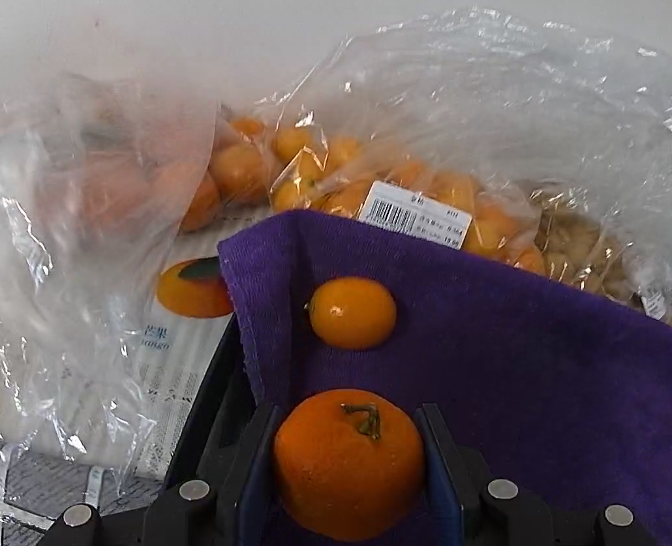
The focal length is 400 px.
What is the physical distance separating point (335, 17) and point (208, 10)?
86mm

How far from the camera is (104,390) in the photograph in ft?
0.41

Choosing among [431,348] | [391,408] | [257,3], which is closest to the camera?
[391,408]

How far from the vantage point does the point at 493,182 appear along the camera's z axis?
0.23 m

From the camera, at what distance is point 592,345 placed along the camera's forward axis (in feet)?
0.61

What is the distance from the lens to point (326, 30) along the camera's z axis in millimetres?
231

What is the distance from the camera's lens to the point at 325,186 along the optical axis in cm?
21.4

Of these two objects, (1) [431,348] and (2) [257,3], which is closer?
(1) [431,348]

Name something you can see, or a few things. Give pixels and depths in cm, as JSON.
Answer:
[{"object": "purple towel", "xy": [536, 354], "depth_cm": 18.6}, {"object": "green stem", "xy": [370, 424], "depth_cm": 9.4}]

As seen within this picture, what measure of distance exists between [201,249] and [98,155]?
0.08 m

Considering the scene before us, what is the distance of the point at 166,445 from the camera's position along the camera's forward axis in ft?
0.43

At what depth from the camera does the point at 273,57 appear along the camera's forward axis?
9.69 inches

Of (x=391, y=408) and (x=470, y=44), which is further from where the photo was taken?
(x=470, y=44)

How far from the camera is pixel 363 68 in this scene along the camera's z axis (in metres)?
0.20

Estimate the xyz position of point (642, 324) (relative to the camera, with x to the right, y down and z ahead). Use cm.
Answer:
(17.4, 2.5, 18.0)

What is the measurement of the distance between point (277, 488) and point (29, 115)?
0.20 m

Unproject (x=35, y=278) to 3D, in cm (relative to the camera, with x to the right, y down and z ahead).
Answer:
(-12.6, -0.1, 13.5)

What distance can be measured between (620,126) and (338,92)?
200 millimetres
